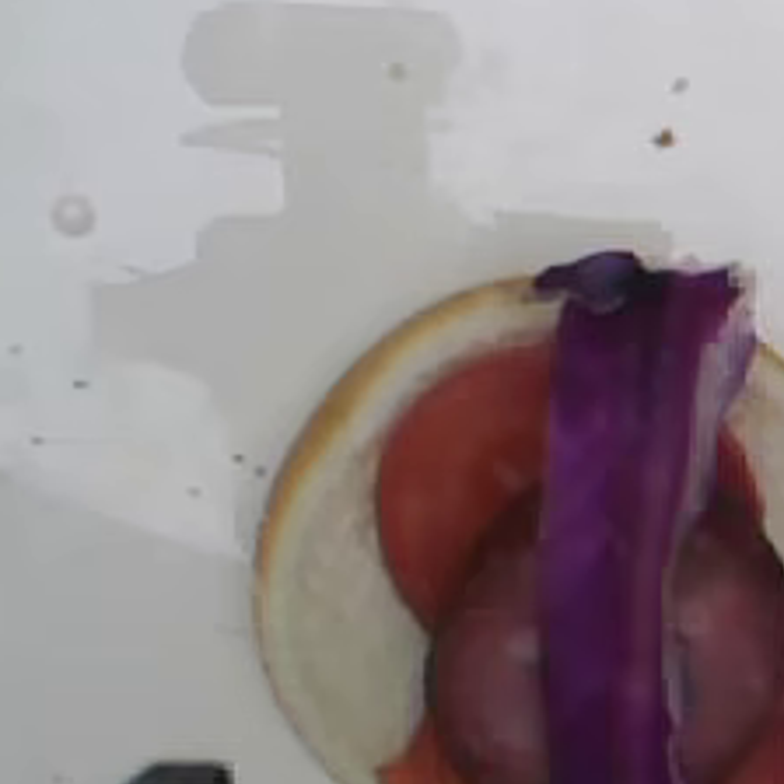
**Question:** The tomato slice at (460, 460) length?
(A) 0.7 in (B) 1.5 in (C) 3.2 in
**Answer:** B

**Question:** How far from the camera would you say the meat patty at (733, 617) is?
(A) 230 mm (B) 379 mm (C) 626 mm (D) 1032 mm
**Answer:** A

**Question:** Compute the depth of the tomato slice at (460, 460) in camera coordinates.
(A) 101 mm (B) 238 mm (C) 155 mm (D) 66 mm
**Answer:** B

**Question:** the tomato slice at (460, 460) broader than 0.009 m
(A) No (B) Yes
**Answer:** B

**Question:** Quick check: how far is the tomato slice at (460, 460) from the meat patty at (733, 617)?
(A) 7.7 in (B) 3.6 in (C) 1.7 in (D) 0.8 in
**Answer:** C

